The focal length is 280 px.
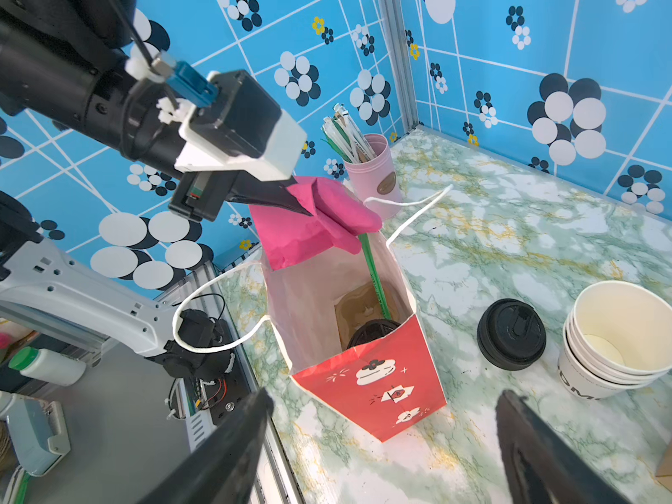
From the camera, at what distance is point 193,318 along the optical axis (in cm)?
51.2

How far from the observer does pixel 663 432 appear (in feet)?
0.924

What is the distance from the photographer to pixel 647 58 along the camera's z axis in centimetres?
34.1

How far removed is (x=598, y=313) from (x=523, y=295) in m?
0.151

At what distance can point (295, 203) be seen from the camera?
254 mm

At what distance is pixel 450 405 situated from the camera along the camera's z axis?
396 millimetres

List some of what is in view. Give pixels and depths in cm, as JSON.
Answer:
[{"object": "green straw", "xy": [373, 270], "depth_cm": 41.2}]

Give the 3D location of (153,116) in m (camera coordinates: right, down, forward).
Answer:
(-0.116, -0.083, 0.203)

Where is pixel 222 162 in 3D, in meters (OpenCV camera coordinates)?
(-0.061, -0.047, 0.168)

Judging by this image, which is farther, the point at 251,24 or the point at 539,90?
the point at 251,24

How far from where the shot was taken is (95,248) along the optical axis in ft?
2.286

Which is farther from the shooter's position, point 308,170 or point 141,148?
point 308,170

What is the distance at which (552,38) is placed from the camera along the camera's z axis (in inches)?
17.16

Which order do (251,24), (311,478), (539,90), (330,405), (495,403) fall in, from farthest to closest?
1. (251,24)
2. (539,90)
3. (311,478)
4. (495,403)
5. (330,405)

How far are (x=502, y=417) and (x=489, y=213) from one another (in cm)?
56.0

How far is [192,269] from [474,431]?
2.462 ft

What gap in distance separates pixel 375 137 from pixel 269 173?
1.679 feet

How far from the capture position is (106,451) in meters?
0.592
